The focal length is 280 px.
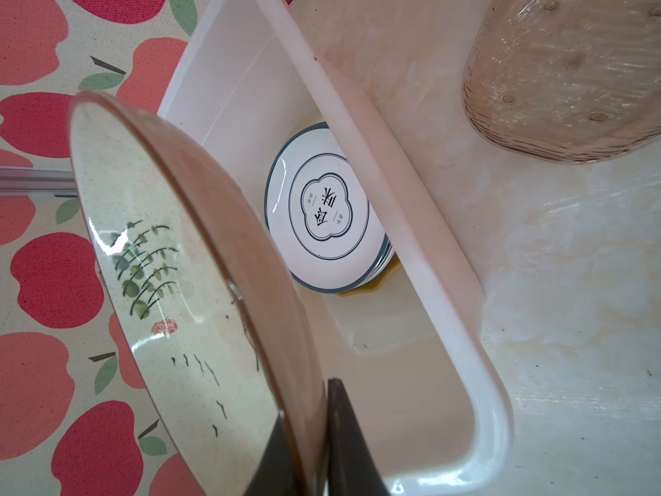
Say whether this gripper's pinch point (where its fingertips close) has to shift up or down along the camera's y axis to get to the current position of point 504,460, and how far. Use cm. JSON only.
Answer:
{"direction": "down", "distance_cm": 4.3}

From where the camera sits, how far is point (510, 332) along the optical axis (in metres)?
0.28

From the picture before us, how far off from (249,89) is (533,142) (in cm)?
26.3

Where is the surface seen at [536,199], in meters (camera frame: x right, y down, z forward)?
(0.183, -0.041, 0.257)

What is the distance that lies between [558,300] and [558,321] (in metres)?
0.02

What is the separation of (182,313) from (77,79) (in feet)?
1.45

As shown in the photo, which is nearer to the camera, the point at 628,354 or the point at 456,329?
the point at 456,329

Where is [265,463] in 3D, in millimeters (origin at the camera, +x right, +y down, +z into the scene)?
(-14, 44, 62)

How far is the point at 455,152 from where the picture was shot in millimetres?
286

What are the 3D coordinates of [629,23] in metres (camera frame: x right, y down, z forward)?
(0.217, -0.154, 0.209)

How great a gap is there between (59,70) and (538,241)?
61.8 cm

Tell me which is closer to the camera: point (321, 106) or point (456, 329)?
point (456, 329)

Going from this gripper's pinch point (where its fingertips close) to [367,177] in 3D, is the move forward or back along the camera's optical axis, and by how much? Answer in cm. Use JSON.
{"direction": "forward", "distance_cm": 5.5}

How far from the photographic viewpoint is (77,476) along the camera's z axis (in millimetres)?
495

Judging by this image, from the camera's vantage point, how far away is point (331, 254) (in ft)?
1.11

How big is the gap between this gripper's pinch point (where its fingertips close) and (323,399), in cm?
2.0

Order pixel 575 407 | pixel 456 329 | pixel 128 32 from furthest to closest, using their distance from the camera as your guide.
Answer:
pixel 128 32 → pixel 575 407 → pixel 456 329

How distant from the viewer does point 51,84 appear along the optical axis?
372 millimetres

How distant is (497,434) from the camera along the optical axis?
13.3cm

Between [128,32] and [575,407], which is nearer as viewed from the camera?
[575,407]

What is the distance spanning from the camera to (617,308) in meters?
0.24

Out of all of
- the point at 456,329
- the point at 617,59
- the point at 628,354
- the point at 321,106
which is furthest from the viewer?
the point at 628,354

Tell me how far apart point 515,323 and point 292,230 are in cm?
25.8

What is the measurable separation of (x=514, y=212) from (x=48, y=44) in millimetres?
573

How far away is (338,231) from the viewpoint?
328mm

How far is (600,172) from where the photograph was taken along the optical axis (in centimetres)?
23.3

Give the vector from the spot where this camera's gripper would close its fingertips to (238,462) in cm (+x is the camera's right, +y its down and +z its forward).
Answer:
(-4.2, 5.9, 5.2)
